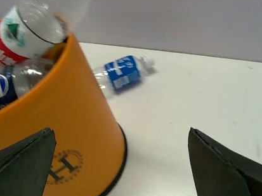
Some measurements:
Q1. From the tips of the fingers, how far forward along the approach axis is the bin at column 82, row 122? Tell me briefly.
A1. Approx. 10.0 centimeters.

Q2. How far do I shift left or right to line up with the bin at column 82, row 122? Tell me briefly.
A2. For the bin at column 82, row 122: 5.6 centimeters to the left.

